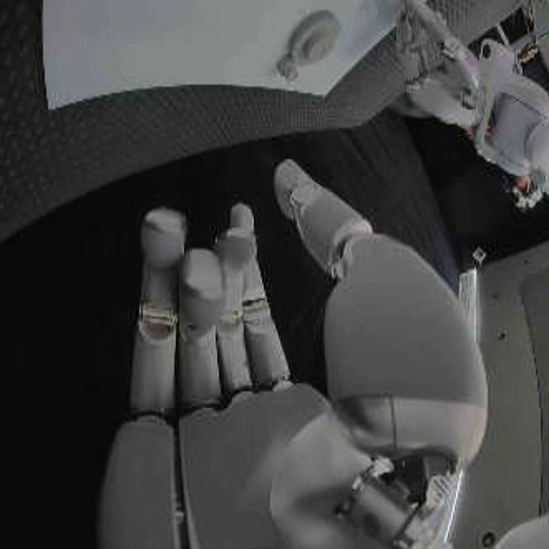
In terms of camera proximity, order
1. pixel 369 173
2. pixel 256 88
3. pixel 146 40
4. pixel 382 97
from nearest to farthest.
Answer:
pixel 146 40 → pixel 256 88 → pixel 382 97 → pixel 369 173

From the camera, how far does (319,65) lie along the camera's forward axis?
249 millimetres

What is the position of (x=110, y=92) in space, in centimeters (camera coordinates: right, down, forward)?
(-12.9, -10.8, 12.1)

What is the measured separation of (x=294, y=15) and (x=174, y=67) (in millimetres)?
117

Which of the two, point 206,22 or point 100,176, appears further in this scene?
point 100,176

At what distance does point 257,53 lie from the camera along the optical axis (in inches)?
7.06

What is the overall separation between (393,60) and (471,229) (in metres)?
2.721

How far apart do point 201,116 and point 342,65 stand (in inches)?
9.03

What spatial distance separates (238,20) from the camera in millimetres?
133

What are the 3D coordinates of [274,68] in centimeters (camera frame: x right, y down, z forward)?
(-0.3, -19.1, 21.5)

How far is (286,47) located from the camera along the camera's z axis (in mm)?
189

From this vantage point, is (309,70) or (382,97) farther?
(382,97)

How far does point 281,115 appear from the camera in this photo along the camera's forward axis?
0.341 metres

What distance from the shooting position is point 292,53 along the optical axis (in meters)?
0.190

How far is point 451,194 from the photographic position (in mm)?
2023

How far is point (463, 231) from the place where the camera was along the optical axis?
81.95 inches

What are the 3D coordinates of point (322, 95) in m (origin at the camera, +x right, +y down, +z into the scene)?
(0.085, -0.262, 0.347)

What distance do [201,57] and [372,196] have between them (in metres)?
1.375

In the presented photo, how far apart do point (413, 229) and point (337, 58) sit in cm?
174.1

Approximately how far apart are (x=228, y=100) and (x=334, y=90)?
0.769ft

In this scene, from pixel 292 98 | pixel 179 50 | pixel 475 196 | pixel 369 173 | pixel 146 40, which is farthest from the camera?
pixel 475 196

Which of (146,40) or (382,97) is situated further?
(382,97)

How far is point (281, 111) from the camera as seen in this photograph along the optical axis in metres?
0.328
